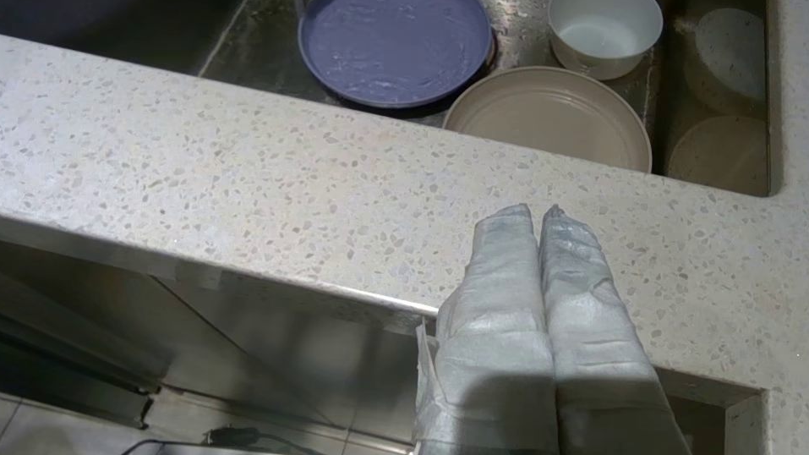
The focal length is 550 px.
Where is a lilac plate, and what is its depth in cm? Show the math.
Position in the image: (396, 35)
Edge pixels: (298, 36), (491, 36)
Size in the image = 491 - 298 = 193 px
Actual size ~ 19.9 cm
Depth = focal length * actual size / size in the image = 550 * 19.9 / 193 = 56.7 cm
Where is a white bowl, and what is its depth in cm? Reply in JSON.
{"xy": [604, 26], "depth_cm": 60.0}
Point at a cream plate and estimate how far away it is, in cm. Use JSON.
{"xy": [548, 115], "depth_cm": 54.6}
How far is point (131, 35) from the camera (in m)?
0.466
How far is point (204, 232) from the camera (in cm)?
24.3
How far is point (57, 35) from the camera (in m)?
0.400
